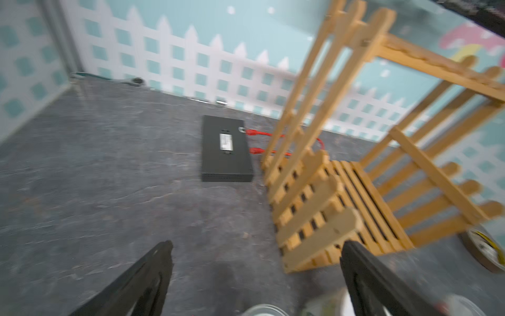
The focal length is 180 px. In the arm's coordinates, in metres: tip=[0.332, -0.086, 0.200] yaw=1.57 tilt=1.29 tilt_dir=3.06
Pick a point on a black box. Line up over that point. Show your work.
Black box: pixel (227, 166)
Where the gripper would land: (213, 308)
Gap right in the picture ≈ -0.010 m, ignoring height (the point only appears right of the landing spot because of the viewpoint)
Gap up in the picture ≈ 0.193 m
Picture right, in the arm's axes = (cos(yaw), sin(yaw)) = (cos(1.57), sin(1.57)) = (0.001, 1.000)
Picture up, in the arm's axes = (-sin(yaw), cos(yaw)) = (-1.000, 0.001)
Move = gap right × picture right + gap up × picture up = -0.010 × (0.001, 1.000) + 0.193 × (-1.000, 0.001) = (-0.193, -0.010) m
Target = tip + move = (0.332, -0.086) + (-0.193, -0.010) = (0.139, -0.096) m
Distance to move = √((-0.193)² + (-0.010)²) = 0.193 m
Lined up before moving (within 0.02 m)? 0.193 ≥ 0.02, so no
